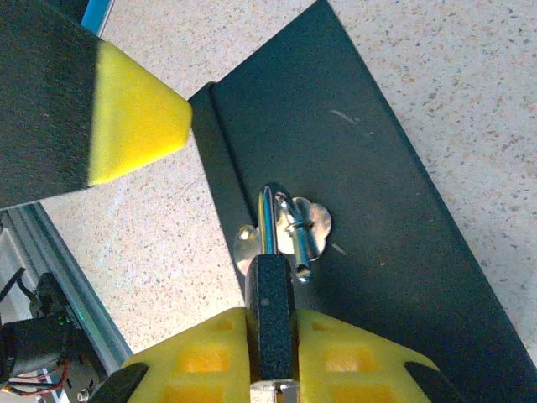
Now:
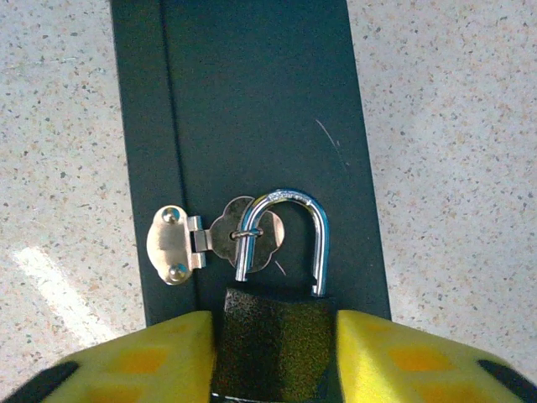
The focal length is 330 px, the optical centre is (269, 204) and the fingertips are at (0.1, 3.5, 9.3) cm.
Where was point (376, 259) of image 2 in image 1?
[437, 211]
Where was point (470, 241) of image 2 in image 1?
out of view
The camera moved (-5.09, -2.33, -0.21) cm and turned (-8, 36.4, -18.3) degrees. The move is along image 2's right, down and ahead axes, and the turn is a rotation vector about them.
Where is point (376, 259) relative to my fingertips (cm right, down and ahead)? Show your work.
Match in image 1: (437, 211)
Lens distortion: small
Without the rotation = (437, 211) rotated by (8, -36.4, 18.3) degrees = (215, 181)
Disparity in x = 215 - 376 = -161 px
Pixels from centre = 215 - 269 = -54 px
Depth = (focal length * move right - pixels from centre * move ahead) / disparity = (330 * (-5.09) - (-54) * (-0.21)) / (-161) = (-1679.7 - 11.34) / (-161) = -1691.04 / (-161) = 10.5 cm
Right of the camera = (x - centre x) * depth / focal length = (376 - 269) * 10.5 / 330 = 3.4 cm
Down from the camera = (y - centre y) * depth / focal length = (259 - 204) * 10.5 / 330 = 1.8 cm
From the fingertips = (right, down, depth) - fingertips = (3.4, 1.8, 10.5) - (0.1, 3.5, 9.3) = (3.3, -1.7, 1.2) cm
Is that point where the fingertips would close? no
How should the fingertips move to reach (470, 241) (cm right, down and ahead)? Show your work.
Match in image 1: out of view, so can't triangulate
Depth by eye ~ 24.0 cm
Right of the camera ~ 14.8 cm
Down from the camera ~ 2.7 cm
From the fingertips = (right, down, depth) - fingertips = (14.8, 2.7, 24.0) - (0.1, 3.5, 9.3) = (14.7, -0.8, 14.7) cm
Is that point where the fingertips would close? no
